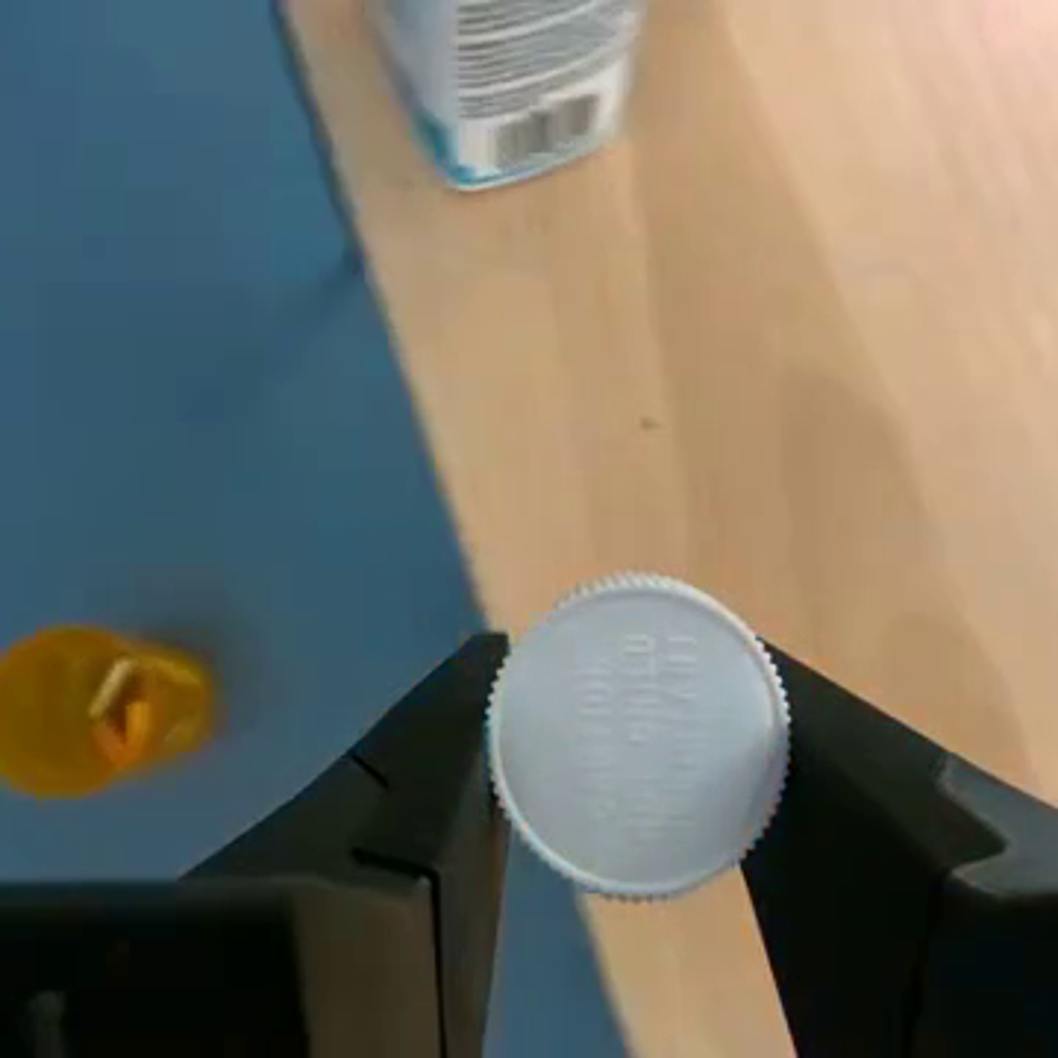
Taking the top-left corner as the origin, which would have the minimum y pixel coordinate, the white bottle at <509, 69> or the white cap at <642, 700>?

the white bottle

Suppose a depth sensor's output is colored so far things are bright and near things are dark. Which of the white cap at <642, 700> or the white bottle at <509, 69> shows up darker?

the white cap

With y measured upward from the image's bottom edge, is the y of the white bottle at <509, 69> less than the y of the white cap at <642, 700>?

no

If they were matching objects, which would take up fewer pixels in this wrist-camera shot, the white cap at <642, 700> or the white bottle at <509, 69>?

the white bottle

